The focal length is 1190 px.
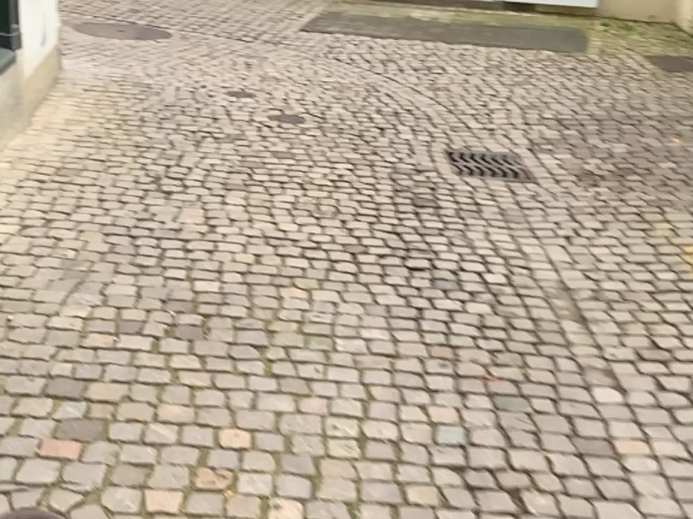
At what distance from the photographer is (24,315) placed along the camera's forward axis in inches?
146

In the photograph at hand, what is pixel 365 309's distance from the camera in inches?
161

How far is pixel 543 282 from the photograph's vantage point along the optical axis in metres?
4.53

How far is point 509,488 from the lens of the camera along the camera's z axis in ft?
9.95

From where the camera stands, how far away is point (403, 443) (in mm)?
3189

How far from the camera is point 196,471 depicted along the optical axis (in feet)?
9.60

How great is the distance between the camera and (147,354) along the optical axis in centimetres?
355

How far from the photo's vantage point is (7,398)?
3173 mm
